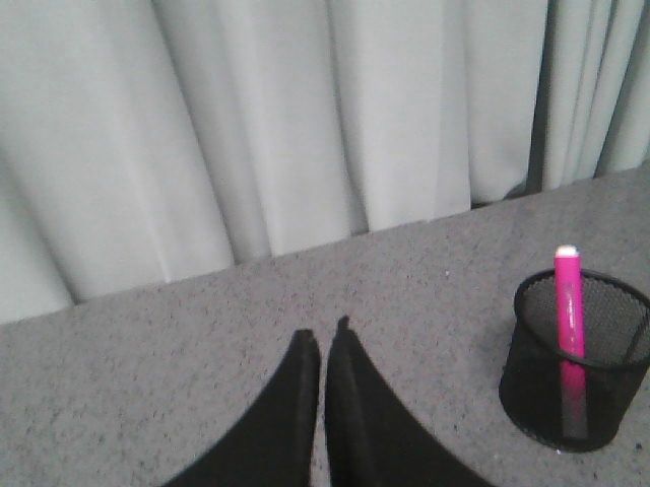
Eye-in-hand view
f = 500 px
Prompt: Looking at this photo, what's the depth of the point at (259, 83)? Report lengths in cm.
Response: Close to 41.6 cm.

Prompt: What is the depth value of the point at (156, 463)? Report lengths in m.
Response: 0.349 m from the camera.

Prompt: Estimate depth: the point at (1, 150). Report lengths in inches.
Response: The camera is 16.3 in from the point at (1, 150).

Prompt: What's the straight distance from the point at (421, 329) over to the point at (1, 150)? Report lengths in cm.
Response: It comes to 38.1 cm.

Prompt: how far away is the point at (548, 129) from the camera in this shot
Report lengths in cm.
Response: About 58.8 cm.

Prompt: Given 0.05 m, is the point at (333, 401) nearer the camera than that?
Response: no

